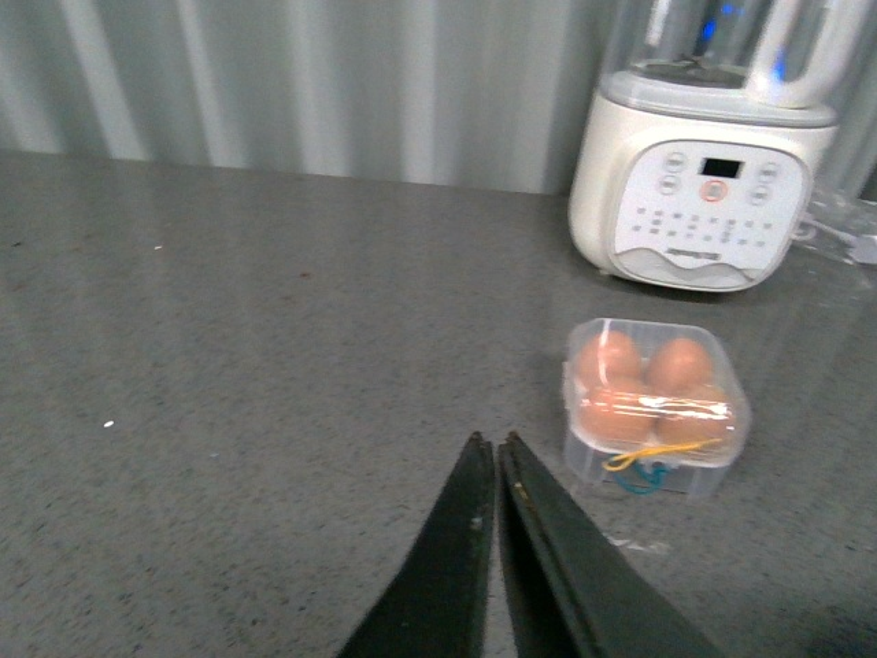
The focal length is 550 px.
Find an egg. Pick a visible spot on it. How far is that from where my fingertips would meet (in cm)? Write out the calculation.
Where the fingertips would meet: pixel (486, 452), depth ≈ 10.2 cm
Egg: pixel (680, 363), depth ≈ 34.1 cm
Forward = object depth − fingertip depth = 34.1 − 10.2 = 23.9 cm
Right of the fingertips ≈ 14.3 cm
Down from the fingertips ≈ -0.5 cm
Distance = √(forward² + right² + down²) = √(23.9² + 14.3² + (-0.5)²) = 27.9 cm
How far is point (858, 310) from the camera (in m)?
0.535
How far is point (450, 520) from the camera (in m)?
0.074
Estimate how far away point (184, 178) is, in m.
0.743
